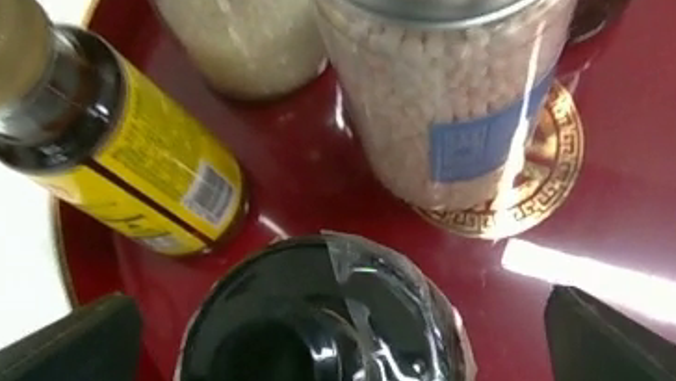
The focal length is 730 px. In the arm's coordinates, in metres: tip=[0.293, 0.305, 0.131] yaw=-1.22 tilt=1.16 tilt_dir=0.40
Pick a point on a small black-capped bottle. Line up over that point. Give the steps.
Small black-capped bottle: pixel (327, 365)
Where the gripper would land: (340, 307)
Gap right in the picture ≈ 0.002 m
Gap up in the picture ≈ -0.013 m
Picture right, in the arm's axes = (cos(yaw), sin(yaw)) = (cos(-1.22), sin(-1.22)) = (0.344, -0.939)
Picture up, in the arm's axes = (-sin(yaw), cos(yaw)) = (0.939, 0.344)
Move = gap right × picture right + gap up × picture up = 0.002 × (0.344, -0.939) + (-0.013) × (0.939, 0.344) = (-0.012, -0.006) m
New position = tip + move = (0.293, 0.305) + (-0.012, -0.006) = (0.281, 0.299) m
Length of the move = √((-0.012)² + (-0.006)²) = 0.013 m
Lined up before moving (within 0.02 m)? 0.013 < 0.02, so yes
